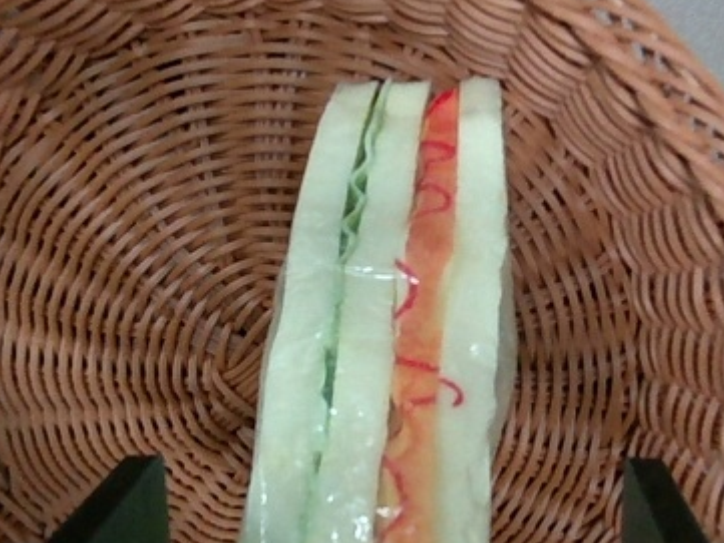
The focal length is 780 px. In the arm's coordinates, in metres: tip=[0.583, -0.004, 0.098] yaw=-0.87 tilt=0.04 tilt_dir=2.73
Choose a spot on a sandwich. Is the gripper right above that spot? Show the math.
Sandwich: at (390, 371)
Going straight down, the gripper lands at: (401, 469)
Offset right in the picture ≈ -0.001 m
Offset up in the picture ≈ 0.020 m
Picture right, in the arm's axes = (cos(yaw), sin(yaw)) = (cos(-0.87), sin(-0.87)) = (0.645, -0.764)
Picture up, in the arm's axes = (-sin(yaw), cos(yaw)) = (0.764, 0.645)
Move = offset right · picture right + offset up · picture up = -0.001 · (0.645, -0.764) + 0.020 · (0.764, 0.645) = (0.015, 0.014) m
New position = tip + move = (0.583, -0.004) + (0.015, 0.014) = (0.598, 0.010) m
Length of the move = √(0.015² + 0.014²) = 0.021 m
Lined up (within 0.02 m)? 0.021 ≥ 0.02, so no
